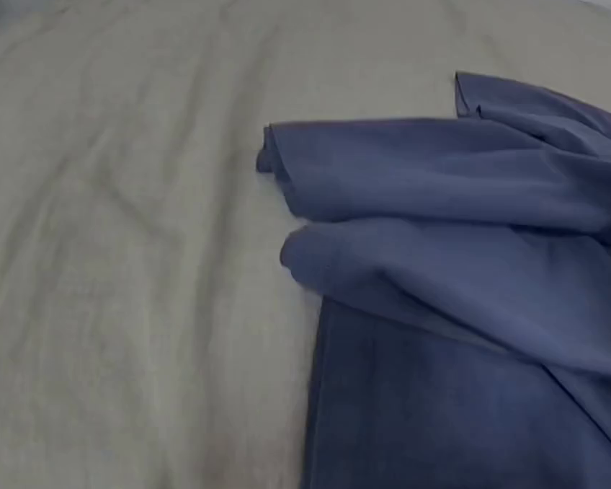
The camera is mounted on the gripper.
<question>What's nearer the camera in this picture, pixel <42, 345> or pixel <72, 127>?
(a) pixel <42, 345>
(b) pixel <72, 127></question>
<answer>a</answer>
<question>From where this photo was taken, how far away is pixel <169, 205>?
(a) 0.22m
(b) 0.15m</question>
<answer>a</answer>
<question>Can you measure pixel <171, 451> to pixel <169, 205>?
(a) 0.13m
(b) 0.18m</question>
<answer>a</answer>
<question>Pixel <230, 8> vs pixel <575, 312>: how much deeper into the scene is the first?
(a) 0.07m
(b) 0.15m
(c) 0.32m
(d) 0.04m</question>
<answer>c</answer>
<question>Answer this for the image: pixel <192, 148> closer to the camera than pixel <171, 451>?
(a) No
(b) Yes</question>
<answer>a</answer>
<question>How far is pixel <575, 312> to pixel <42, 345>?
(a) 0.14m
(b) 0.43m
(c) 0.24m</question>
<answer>c</answer>
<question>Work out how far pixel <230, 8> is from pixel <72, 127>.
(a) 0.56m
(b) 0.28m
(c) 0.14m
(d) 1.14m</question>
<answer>b</answer>
